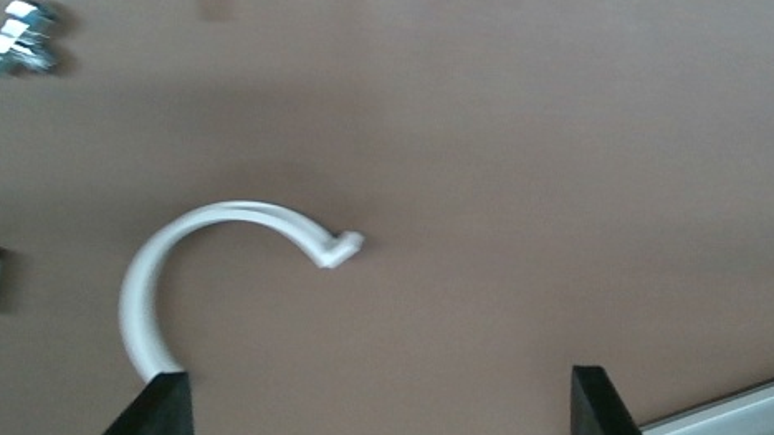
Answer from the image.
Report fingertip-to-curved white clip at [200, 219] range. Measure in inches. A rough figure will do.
13 in

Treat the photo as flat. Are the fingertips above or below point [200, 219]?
below

